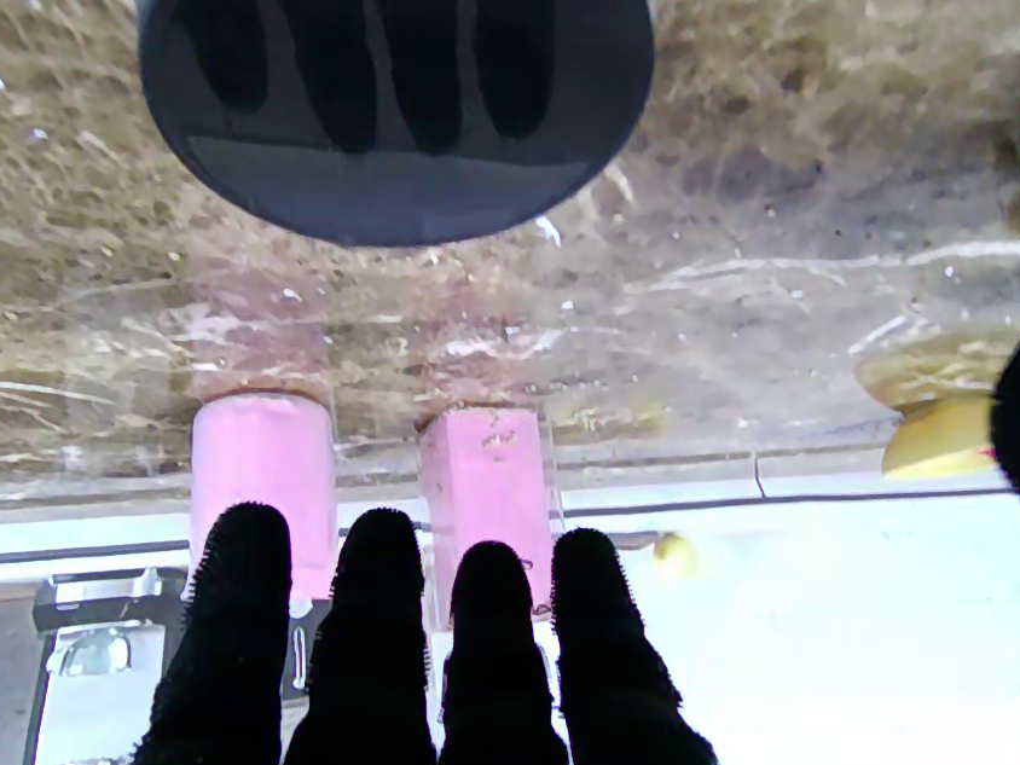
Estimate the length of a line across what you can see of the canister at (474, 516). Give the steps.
Actual size ≈ 6.0 cm
Endpoints: (429, 521), (550, 509)
Size in pixels = √((550 − 429)² + (521 − 509)²) = 122 px
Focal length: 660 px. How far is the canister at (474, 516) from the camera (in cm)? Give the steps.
Distance = focal length × actual size / size in pixels = 660 × 6.0 / 122 = 32.5 cm
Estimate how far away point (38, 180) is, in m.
0.141
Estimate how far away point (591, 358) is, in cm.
27.6
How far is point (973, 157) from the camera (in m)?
0.169
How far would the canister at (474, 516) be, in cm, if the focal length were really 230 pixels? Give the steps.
Distance = focal length × actual size / size in pixels = 230 × 6.0 / 122 = 11.3 cm
